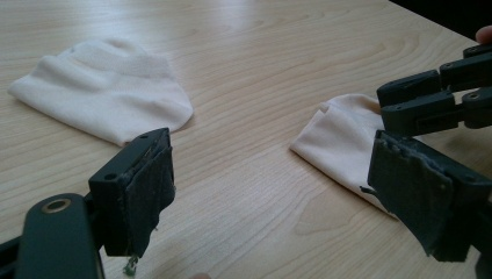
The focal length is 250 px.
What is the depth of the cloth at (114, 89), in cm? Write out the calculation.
True span ≈ 9.6 cm
Edge pixels: (41, 58), (185, 120)
Span in the image = √((185 − 41)² + (120 − 58)²) = 157 px
Depth = focal length × true span / span in the image = 250 × 9.6 / 157 = 15.3 cm
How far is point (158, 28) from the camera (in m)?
0.261
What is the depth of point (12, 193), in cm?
12.1
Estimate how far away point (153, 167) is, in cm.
8.1
